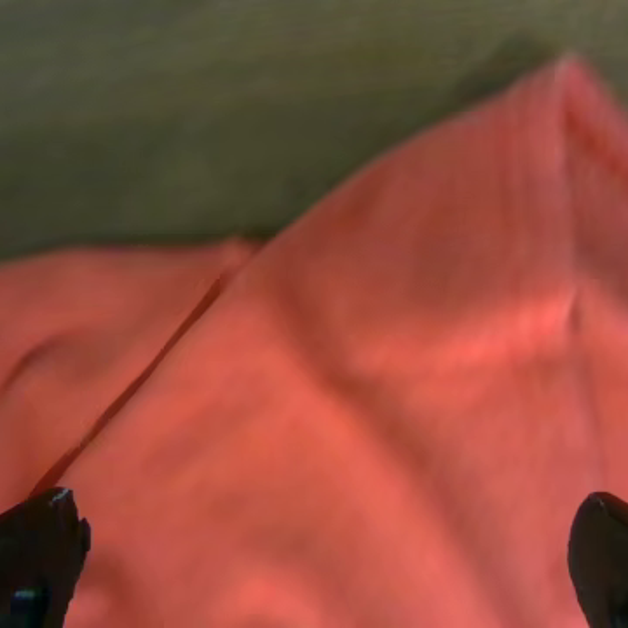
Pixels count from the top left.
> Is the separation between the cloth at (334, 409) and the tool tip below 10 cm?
Yes.
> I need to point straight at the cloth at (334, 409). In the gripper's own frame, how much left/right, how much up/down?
Right 0.2 cm; down 2.8 cm.
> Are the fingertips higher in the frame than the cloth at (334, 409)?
No.
